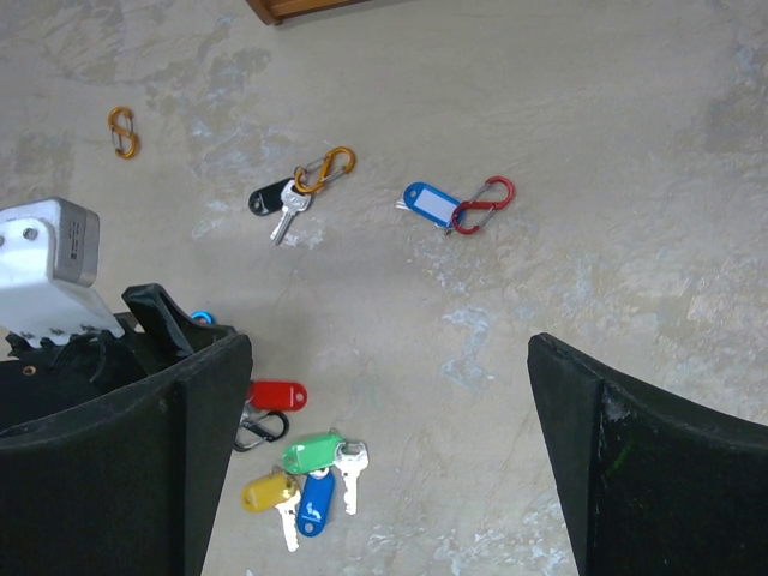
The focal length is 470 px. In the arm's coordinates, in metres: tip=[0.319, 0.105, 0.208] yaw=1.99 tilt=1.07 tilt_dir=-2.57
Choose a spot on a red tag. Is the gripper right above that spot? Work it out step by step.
Red tag: pixel (286, 396)
Where the gripper would land: (462, 357)
Error right in the image: about -0.134 m
Error up in the image: about -0.029 m
Image right, in the arm's axes = (cos(yaw), sin(yaw)) = (cos(1.99), sin(1.99)) = (-0.407, 0.913)
Image up, in the arm's axes = (-sin(yaw), cos(yaw)) = (-0.913, -0.407)
Move = error right * image right + error up * image up = -0.134 * (-0.407, 0.913) + (-0.029) * (-0.913, -0.407) = (0.081, -0.111) m
Goal = tip + move = (0.319, 0.105) + (0.081, -0.111) = (0.400, -0.006) m
Length of the move = sqrt(0.081^2 + (-0.111)^2) = 0.137 m
Lined up (within 0.02 m)? 0.137 >= 0.02, so no
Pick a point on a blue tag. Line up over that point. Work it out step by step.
Blue tag: pixel (318, 489)
Where the gripper would land: (462, 357)
Error right in the image: about -0.106 m
Error up in the image: about -0.095 m
Image right, in the arm's axes = (cos(yaw), sin(yaw)) = (cos(1.99), sin(1.99)) = (-0.407, 0.913)
Image up, in the arm's axes = (-sin(yaw), cos(yaw)) = (-0.913, -0.407)
Move = error right * image right + error up * image up = -0.106 * (-0.407, 0.913) + (-0.095) * (-0.913, -0.407) = (0.130, -0.058) m
Goal = tip + move = (0.319, 0.105) + (0.130, -0.058) = (0.449, 0.047) m
Length of the move = sqrt(0.130^2 + (-0.058)^2) = 0.142 m
Lined up to begin with (within 0.02 m)? 0.142 >= 0.02, so no
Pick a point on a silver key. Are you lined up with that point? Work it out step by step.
Silver key: pixel (351, 461)
Where the gripper would land: (462, 357)
Error right in the image: about -0.083 m
Error up in the image: about -0.076 m
Image right, in the arm's axes = (cos(yaw), sin(yaw)) = (cos(1.99), sin(1.99)) = (-0.407, 0.913)
Image up, in the arm's axes = (-sin(yaw), cos(yaw)) = (-0.913, -0.407)
Move = error right * image right + error up * image up = -0.083 * (-0.407, 0.913) + (-0.076) * (-0.913, -0.407) = (0.103, -0.045) m
Goal = tip + move = (0.319, 0.105) + (0.103, -0.045) = (0.422, 0.060) m
Length of the move = sqrt(0.103^2 + (-0.045)^2) = 0.112 m
Lined up (within 0.02 m)? 0.112 >= 0.02, so no
